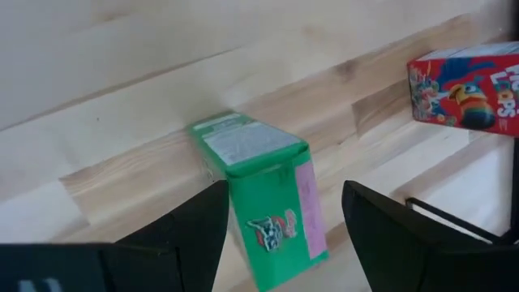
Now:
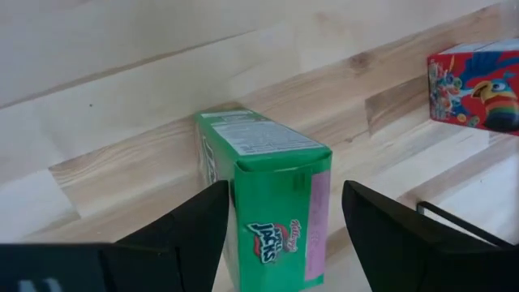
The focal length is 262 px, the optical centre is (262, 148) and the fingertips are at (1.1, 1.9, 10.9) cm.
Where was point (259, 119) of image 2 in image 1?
[245, 122]
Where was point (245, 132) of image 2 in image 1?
[232, 140]
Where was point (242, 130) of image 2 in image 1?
[230, 138]
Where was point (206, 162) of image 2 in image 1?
[205, 168]
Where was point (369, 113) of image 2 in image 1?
[356, 117]
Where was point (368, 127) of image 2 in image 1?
[356, 130]
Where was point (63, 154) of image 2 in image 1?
[72, 165]
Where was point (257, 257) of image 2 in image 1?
[262, 247]
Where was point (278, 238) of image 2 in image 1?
[277, 227]
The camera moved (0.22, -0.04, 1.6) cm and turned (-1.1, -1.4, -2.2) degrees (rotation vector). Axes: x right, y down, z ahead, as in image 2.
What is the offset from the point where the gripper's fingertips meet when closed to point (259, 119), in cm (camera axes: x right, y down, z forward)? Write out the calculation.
In image 1: (245, 122)
Lens distortion: small
With the camera's turn undone = (245, 122) rotated by (1.1, 1.4, 2.2) degrees = (252, 116)
Disparity in x = 252 - 259 = -7 px, too small to triangulate
Depth ~ 16.7 cm
Right of the camera = (x - centre x) * depth / focal length = (259 - 262) * 16.7 / 262 = -0.2 cm
Down from the camera = (y - centre y) * depth / focal length = (119 - 148) * 16.7 / 262 = -1.8 cm
Offset = (right, down, depth) - fingertips = (-0.2, -1.8, 16.7) - (1.1, 1.9, 10.9) = (-1.3, -3.7, 5.8) cm
Would closing now pinch that exact spot? no
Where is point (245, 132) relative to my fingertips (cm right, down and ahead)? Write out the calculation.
In image 1: (232, 140)
Lens distortion: small
With the camera's turn undone = (232, 140) rotated by (1.1, 1.4, 2.2) degrees = (239, 134)
Disparity in x = 239 - 245 = -6 px, too small to triangulate
Depth ~ 13.4 cm
Right of the camera = (x - centre x) * depth / focal length = (245 - 262) * 13.4 / 262 = -0.9 cm
Down from the camera = (y - centre y) * depth / focal length = (132 - 148) * 13.4 / 262 = -0.8 cm
Offset = (right, down, depth) - fingertips = (-0.9, -0.8, 13.4) - (1.1, 1.9, 10.9) = (-2.0, -2.7, 2.5) cm
Would closing now pinch that exact spot? no
